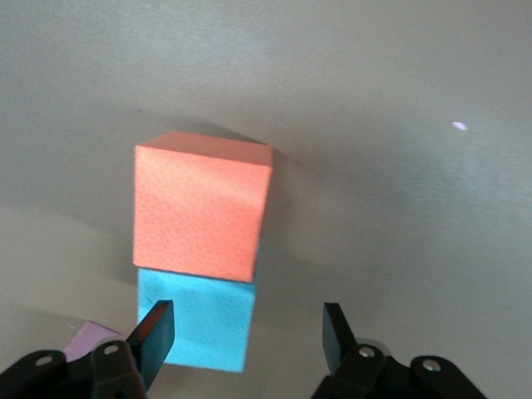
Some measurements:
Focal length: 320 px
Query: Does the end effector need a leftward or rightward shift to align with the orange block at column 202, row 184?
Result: left
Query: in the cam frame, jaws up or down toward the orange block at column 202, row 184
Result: up
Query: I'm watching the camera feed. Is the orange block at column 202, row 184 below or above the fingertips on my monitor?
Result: above
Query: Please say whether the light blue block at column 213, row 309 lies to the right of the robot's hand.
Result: no
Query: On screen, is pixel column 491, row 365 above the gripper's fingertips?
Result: no
